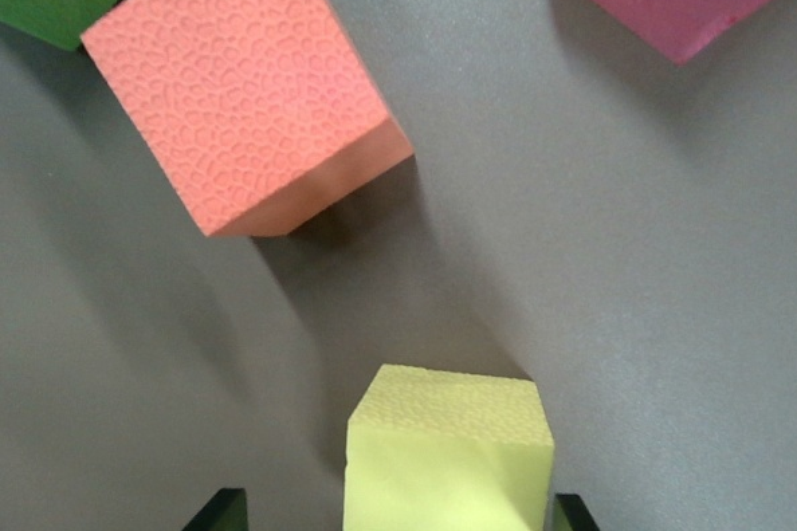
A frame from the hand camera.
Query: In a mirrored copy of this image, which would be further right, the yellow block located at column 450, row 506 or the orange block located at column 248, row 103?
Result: The orange block
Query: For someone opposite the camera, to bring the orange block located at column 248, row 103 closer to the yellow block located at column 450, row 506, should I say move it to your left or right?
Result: Left
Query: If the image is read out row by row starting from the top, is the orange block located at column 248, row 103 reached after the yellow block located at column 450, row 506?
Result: No
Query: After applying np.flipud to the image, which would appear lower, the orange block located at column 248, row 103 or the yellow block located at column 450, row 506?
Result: The orange block
